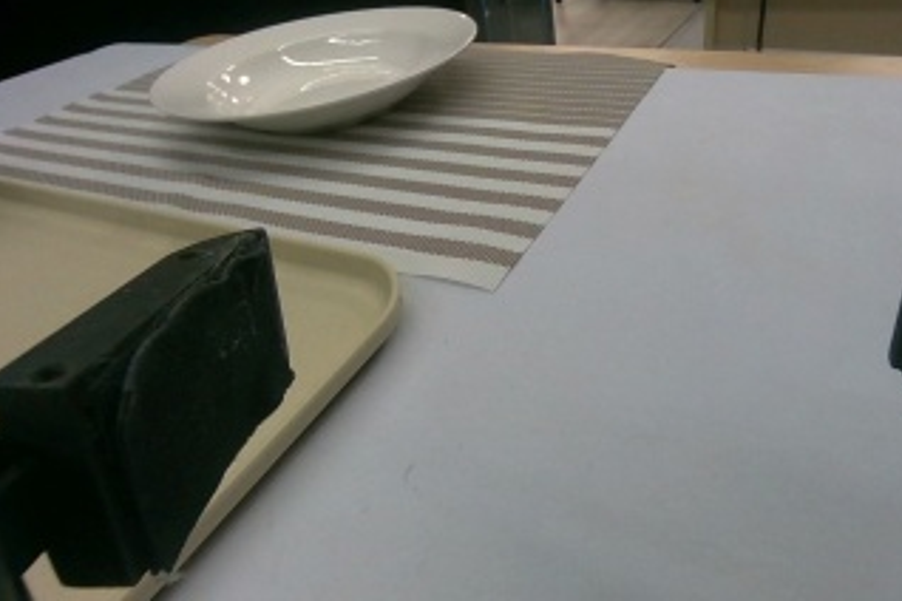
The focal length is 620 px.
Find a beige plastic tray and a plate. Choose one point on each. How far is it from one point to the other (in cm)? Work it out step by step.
Beige plastic tray: pixel (46, 248), depth ≈ 29.9 cm
Plate: pixel (299, 77), depth ≈ 45.9 cm
Offset in the image plane ≈ 14.4 cm
Depth offset = 45.9 - 29.9 = 16.0 cm
Straight-line distance = √(offset in the image plane² + depth offset²) = √(14.4² + 16.0²) = 21.5 cm
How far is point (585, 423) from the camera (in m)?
0.184
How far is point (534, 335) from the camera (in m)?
0.219
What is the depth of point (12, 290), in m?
0.271
